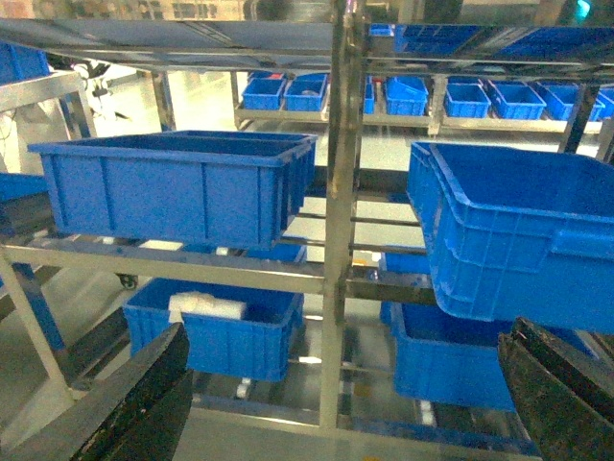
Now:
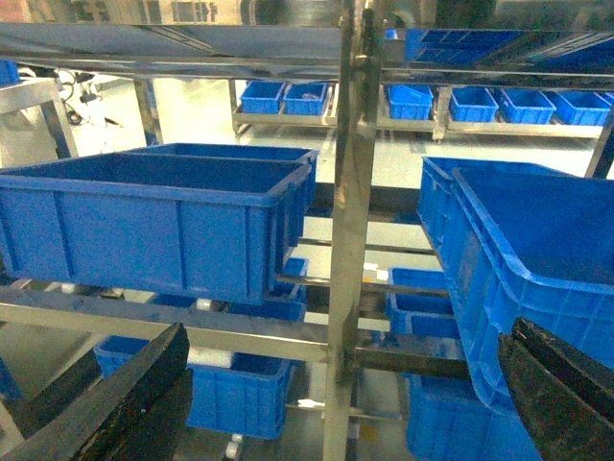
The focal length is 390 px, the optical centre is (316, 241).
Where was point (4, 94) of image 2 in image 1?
[37, 85]
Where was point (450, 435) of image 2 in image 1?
[430, 374]
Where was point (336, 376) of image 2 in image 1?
[331, 306]
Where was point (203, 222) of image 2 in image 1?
[223, 181]
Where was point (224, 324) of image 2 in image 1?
[238, 264]
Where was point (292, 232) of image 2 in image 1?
[294, 198]
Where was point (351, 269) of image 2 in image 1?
[343, 213]
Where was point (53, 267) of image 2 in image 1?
[97, 221]
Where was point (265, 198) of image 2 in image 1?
[273, 160]
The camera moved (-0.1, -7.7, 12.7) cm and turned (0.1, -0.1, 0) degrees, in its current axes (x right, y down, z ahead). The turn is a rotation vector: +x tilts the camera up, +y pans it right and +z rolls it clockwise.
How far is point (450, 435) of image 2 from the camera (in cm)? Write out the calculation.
Match in image 1: (430, 374)
Lens distortion: small
Corrected for the turn = (430, 374) rotated by (-0.1, 0.1, 0) degrees = (431, 375)
Parallax in y = 375 - 435 = -60 px
Pixels from centre = 375 - 241 = 134 px
Depth = (focal length × move down - pixels from centre × move ahead) / parallax = (390 × (-7.7) - 134 × 12.7) / (-60) = (-3003 - 1701.8) / (-60) = -4704.8 / (-60) = 78.4 cm
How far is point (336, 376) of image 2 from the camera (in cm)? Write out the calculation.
Match in image 1: (331, 306)
Lens distortion: small
Corrected for the turn = (331, 306) rotated by (-0.1, 0.1, 0) degrees = (332, 307)
Parallax in y = 307 - 376 = -69 px
Pixels from centre = 307 - 241 = 66 px
Depth = (focal length × move down - pixels from centre × move ahead) / parallax = (390 × (-7.7) - 66 × 12.7) / (-69) = (-3003 - 838.2) / (-69) = -3841.2 / (-69) = 55.7 cm
